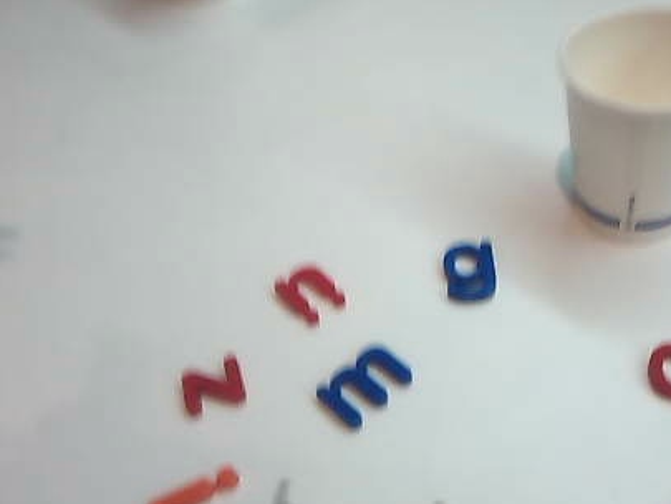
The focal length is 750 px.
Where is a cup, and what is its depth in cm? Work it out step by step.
Location: (651, 77)
Opposite edges: (650, 10), (670, 231)
Size in pixels = √((670 - 650)² + (231 - 10)²) = 222 px
True size ≈ 9.5 cm
Depth = focal length × true size / size in pixels = 750 × 9.5 / 222 = 32.1 cm
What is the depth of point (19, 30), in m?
0.517
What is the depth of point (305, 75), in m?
0.455
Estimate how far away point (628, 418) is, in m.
0.281
